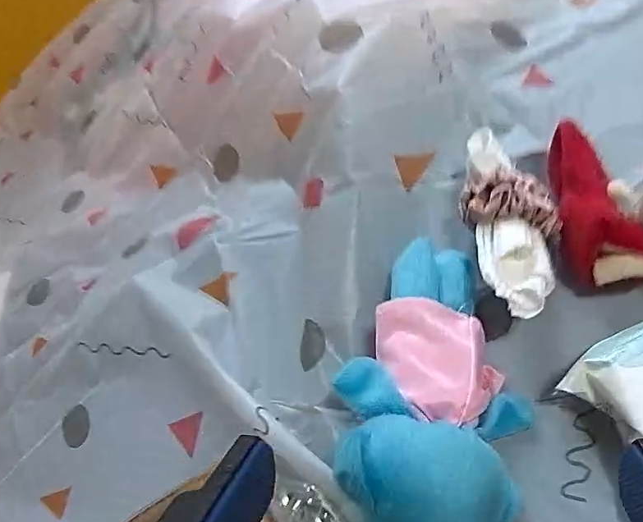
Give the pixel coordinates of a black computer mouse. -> I don't see the black computer mouse anywhere in the frame.
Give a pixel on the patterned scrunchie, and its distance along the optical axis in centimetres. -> [512, 200], 23.3 centimetres
